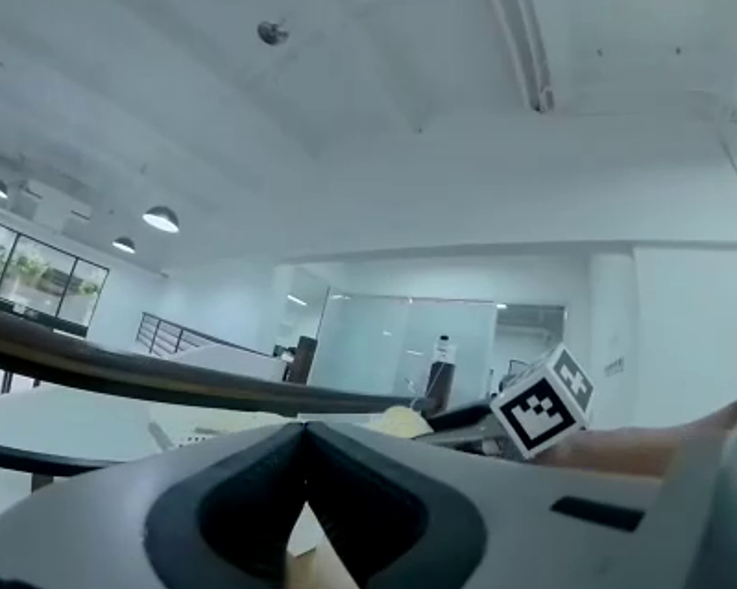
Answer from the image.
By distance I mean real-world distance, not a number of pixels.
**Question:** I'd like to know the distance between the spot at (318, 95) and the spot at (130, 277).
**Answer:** About 562.0 centimeters apart.

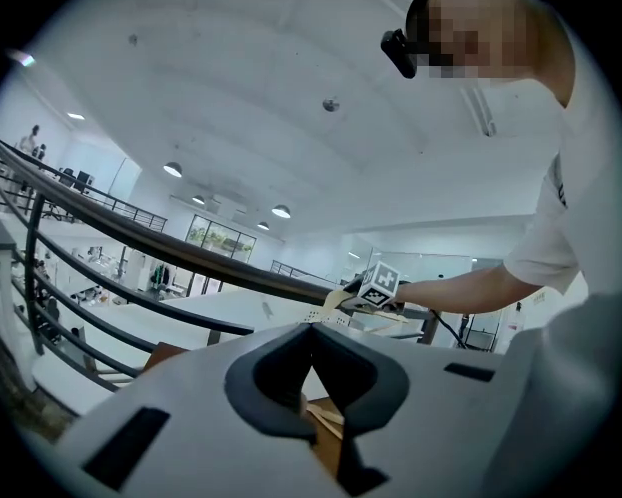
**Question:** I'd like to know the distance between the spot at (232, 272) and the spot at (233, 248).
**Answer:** About 616.3 centimeters apart.

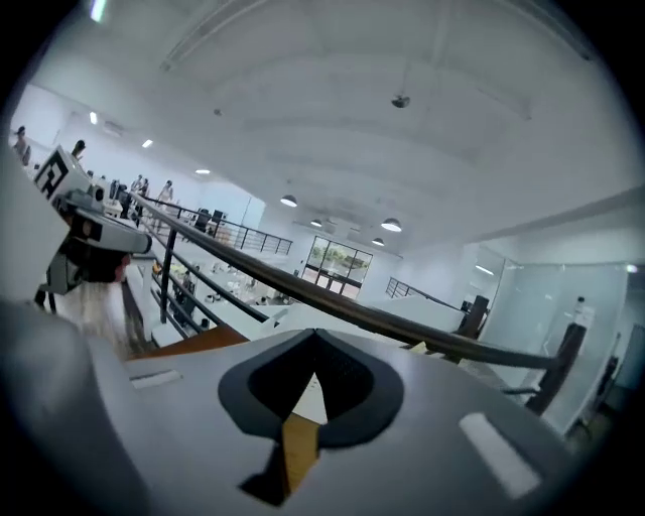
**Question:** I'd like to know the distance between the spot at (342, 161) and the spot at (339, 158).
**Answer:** About 12.5 centimeters apart.

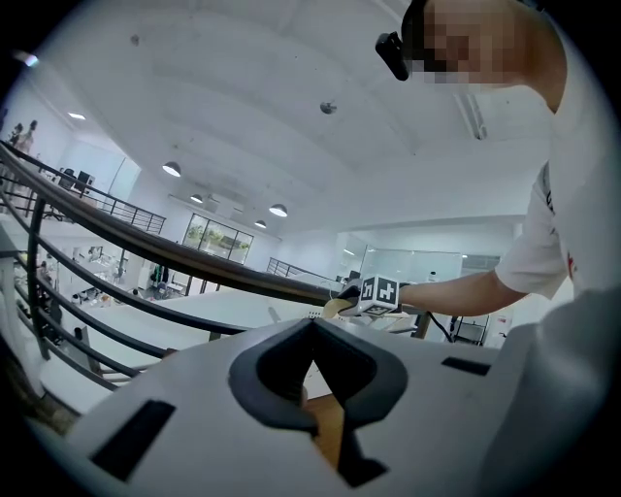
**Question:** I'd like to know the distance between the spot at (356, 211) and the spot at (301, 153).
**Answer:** About 195.6 centimeters apart.

